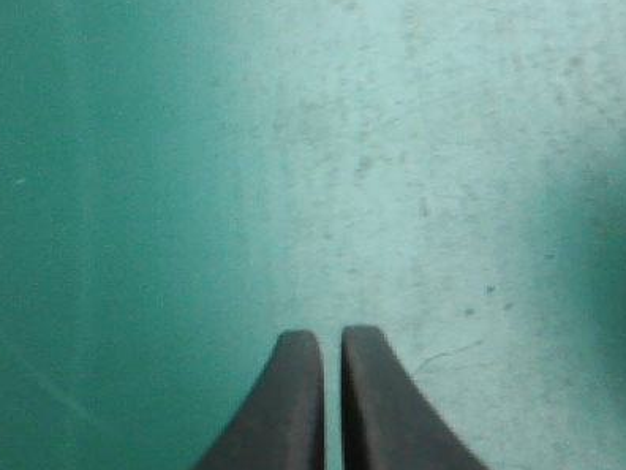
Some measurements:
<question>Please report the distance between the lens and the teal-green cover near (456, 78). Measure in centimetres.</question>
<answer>roughly 34.7 cm</answer>
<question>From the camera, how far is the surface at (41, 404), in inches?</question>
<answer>roughly 12.3 in</answer>
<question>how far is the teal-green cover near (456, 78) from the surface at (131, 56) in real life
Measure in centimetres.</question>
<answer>roughly 14.4 cm</answer>
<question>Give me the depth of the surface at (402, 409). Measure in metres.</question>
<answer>roughly 0.092 m</answer>
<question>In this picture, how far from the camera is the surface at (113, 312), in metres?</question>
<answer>roughly 0.321 m</answer>
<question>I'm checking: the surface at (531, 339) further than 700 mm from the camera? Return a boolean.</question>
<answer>false</answer>
